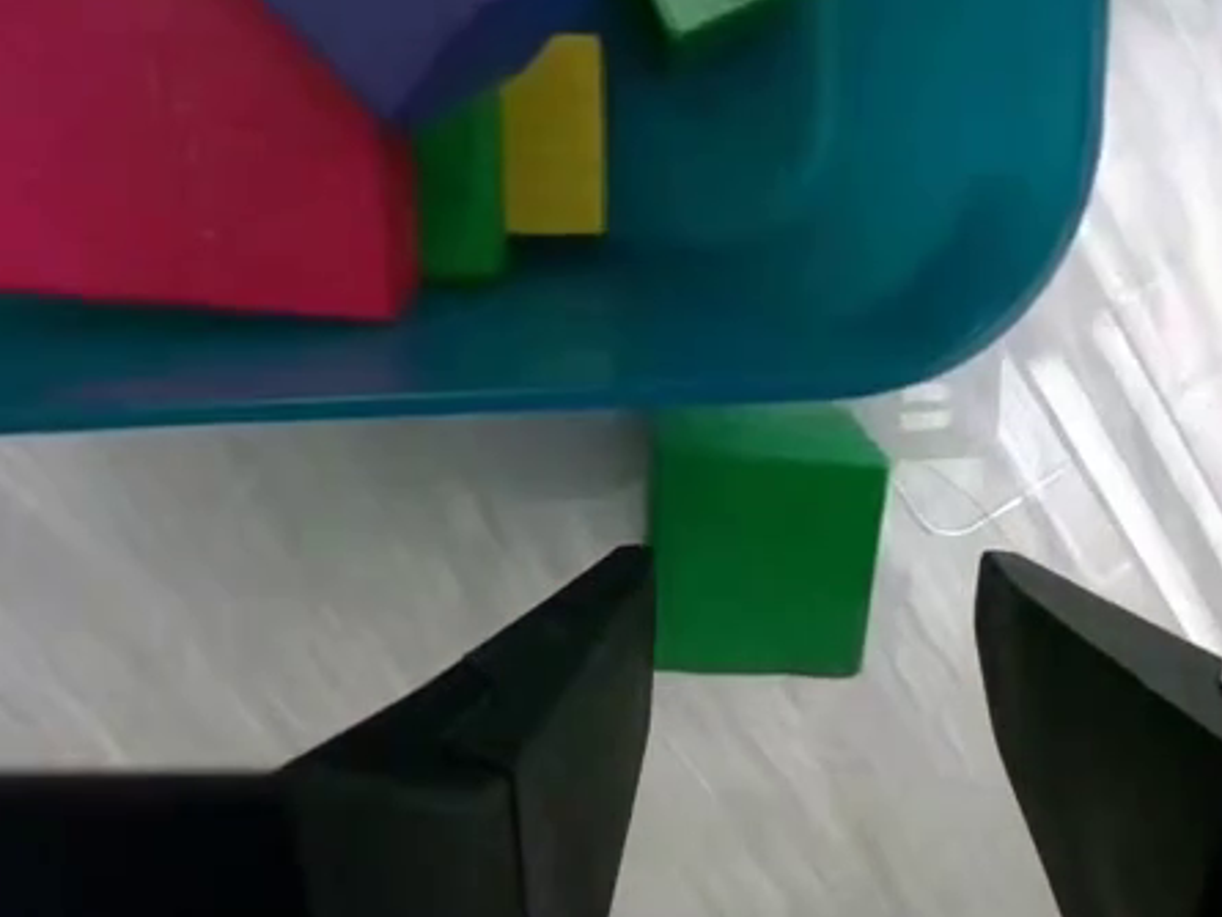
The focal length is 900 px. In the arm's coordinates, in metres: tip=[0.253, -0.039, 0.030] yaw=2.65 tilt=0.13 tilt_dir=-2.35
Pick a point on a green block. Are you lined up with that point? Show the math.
Green block: at (770, 476)
Going straight down, the gripper lands at: (815, 561)
Gap right in the picture ≈ -0.006 m
Gap up in the picture ≈ 0.011 m
Picture right, in the arm's axes = (cos(yaw), sin(yaw)) = (cos(2.65), sin(2.65)) = (-0.882, 0.472)
Picture up, in the arm's axes = (-sin(yaw), cos(yaw)) = (-0.472, -0.882)
Move = gap right * picture right + gap up * picture up = -0.006 * (-0.882, 0.472) + 0.011 * (-0.472, -0.882) = (0.000, -0.013) m
Target = tip + move = (0.253, -0.039) + (0.000, -0.013) = (0.253, -0.052) m
Distance to move = sqrt(0.000^2 + (-0.013)^2) = 0.013 m
Lined up (within 0.02 m)? 0.013 < 0.02, so yes
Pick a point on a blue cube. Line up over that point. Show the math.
Blue cube: at (427, 15)
Going straight down, the gripper lands at: (815, 561)
Gap right in the picture ≈ -0.035 m
Gap up in the picture ≈ 0.059 m
Picture right, in the arm's axes = (cos(yaw), sin(yaw)) = (cos(2.65), sin(2.65)) = (-0.882, 0.472)
Picture up, in the arm's axes = (-sin(yaw), cos(yaw)) = (-0.472, -0.882)
Move = gap right * picture right + gap up * picture up = -0.035 * (-0.882, 0.472) + 0.059 * (-0.472, -0.882) = (0.003, -0.069) m
Target = tip + move = (0.253, -0.039) + (0.003, -0.069) = (0.256, -0.108) m
Distance to move = sqrt(0.003^2 + (-0.069)^2) = 0.069 m
Lined up to begin with (within 0.02 m)? 0.069 >= 0.02, so no
